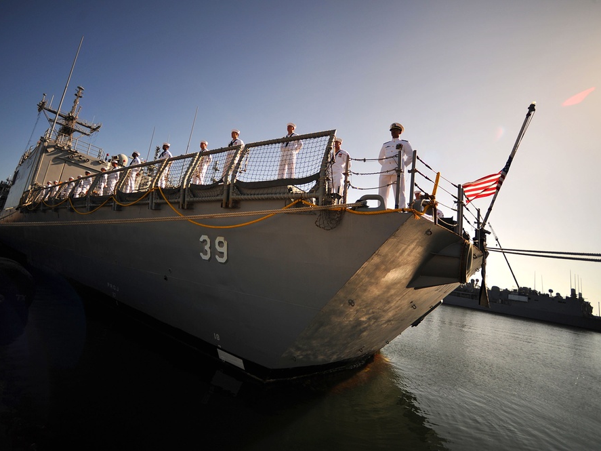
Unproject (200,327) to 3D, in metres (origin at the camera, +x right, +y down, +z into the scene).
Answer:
(-2.10, 2.14, 5.78)

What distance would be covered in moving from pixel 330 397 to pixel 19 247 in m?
18.3

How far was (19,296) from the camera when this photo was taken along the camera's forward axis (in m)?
6.83

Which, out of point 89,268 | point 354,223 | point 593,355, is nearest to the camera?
point 354,223

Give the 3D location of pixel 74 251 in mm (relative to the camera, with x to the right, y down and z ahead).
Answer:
(-7695, 899, 9211)

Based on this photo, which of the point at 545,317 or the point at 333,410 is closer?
the point at 333,410

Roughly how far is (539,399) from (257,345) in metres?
9.35

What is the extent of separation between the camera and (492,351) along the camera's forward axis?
15.5m

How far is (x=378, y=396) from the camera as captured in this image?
6.41 meters

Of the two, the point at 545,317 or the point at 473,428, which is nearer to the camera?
the point at 473,428

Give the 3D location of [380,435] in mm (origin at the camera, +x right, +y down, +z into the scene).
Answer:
(1336, 3520, 4793)

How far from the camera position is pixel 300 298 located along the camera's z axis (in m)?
4.29

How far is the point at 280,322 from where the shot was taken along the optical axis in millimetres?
4556

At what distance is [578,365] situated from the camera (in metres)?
15.9

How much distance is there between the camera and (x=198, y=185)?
17.9ft

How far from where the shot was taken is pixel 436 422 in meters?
5.69

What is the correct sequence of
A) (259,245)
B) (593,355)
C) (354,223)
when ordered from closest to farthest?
(354,223) → (259,245) → (593,355)

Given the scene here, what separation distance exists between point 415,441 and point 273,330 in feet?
9.93

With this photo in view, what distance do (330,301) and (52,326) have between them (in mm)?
7931

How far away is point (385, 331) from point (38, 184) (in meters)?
16.9

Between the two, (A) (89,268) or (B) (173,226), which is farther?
(A) (89,268)

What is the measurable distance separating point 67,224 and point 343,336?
9669mm

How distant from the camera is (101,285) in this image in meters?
8.46
